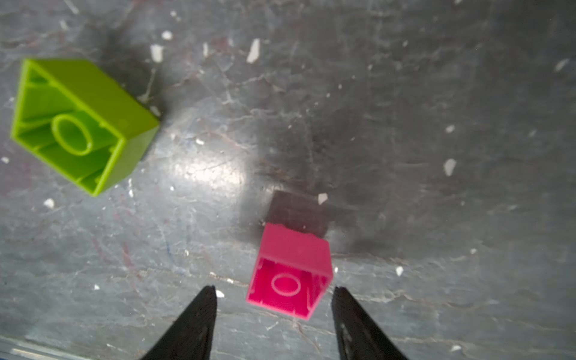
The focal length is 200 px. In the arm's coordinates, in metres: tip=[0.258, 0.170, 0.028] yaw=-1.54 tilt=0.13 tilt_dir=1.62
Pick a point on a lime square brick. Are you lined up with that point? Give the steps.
Lime square brick: at (81, 124)
Spot straight below the gripper: (279, 296)
Offset right in the image ≈ -0.067 m
Offset up in the image ≈ 0.073 m
Image right, in the arm's axes = (cos(yaw), sin(yaw)) = (cos(-1.54), sin(-1.54)) = (0.031, -1.000)
Image up, in the arm's axes = (-sin(yaw), cos(yaw)) = (1.000, 0.031)
Move = offset right · image right + offset up · image up = -0.067 · (0.031, -1.000) + 0.073 · (1.000, 0.031) = (0.071, 0.069) m
New position = tip + move = (0.258, 0.170) + (0.071, 0.069) = (0.329, 0.239) m
Distance to move = √(0.071² + 0.069²) = 0.099 m
Lined up (within 0.02 m)? 0.099 ≥ 0.02, so no
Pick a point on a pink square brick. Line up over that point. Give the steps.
Pink square brick: at (291, 274)
Spot straight below the gripper: (279, 296)
Offset right in the image ≈ 0.005 m
Offset up in the image ≈ 0.011 m
Image right, in the arm's axes = (cos(yaw), sin(yaw)) = (cos(-1.54), sin(-1.54)) = (0.031, -1.000)
Image up, in the arm's axes = (-sin(yaw), cos(yaw)) = (1.000, 0.031)
Move = offset right · image right + offset up · image up = 0.005 · (0.031, -1.000) + 0.011 · (1.000, 0.031) = (0.011, -0.005) m
New position = tip + move = (0.258, 0.170) + (0.011, -0.005) = (0.269, 0.165) m
Distance to move = √(0.011² + (-0.005)²) = 0.012 m
Lined up already (within 0.02 m)? 0.012 < 0.02, so yes
